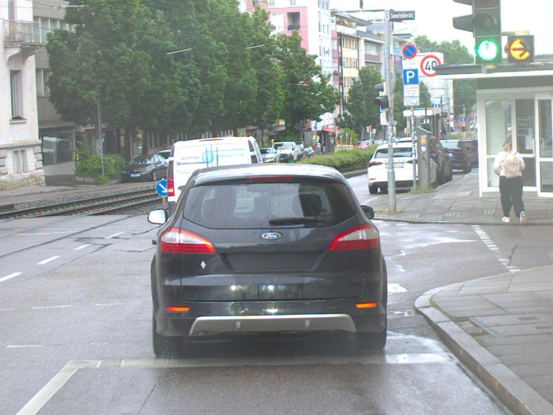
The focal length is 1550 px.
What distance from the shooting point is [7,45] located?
227 feet

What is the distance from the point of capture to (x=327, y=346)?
36.1 ft

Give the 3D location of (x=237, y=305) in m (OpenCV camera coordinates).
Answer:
(-0.27, 0.68, 10.80)

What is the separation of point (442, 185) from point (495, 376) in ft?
103

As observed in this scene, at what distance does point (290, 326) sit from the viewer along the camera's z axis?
426 inches

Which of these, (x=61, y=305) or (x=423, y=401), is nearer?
(x=423, y=401)

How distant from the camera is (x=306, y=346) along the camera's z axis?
11.0 meters

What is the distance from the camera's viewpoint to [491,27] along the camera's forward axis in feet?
108

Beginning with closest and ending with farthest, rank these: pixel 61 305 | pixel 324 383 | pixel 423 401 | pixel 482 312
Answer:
pixel 423 401 → pixel 324 383 → pixel 482 312 → pixel 61 305

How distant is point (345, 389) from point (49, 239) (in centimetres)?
2131

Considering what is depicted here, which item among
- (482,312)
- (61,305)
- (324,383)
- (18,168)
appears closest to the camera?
(324,383)

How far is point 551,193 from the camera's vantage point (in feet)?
105

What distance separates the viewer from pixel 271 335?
10.9 metres

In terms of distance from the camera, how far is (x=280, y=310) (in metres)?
10.8

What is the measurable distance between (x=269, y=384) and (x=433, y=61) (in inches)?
1196

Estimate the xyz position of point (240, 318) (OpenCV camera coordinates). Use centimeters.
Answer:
(-25, 77, 1077)

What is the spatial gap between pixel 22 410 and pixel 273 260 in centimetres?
217

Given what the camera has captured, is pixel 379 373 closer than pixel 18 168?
Yes

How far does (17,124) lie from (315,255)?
60436 mm

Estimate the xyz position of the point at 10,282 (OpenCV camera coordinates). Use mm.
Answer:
(-3710, 1032, 21574)

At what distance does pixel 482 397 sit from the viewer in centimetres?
1003

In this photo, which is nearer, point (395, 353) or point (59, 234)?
point (395, 353)

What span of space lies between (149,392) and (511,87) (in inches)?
920
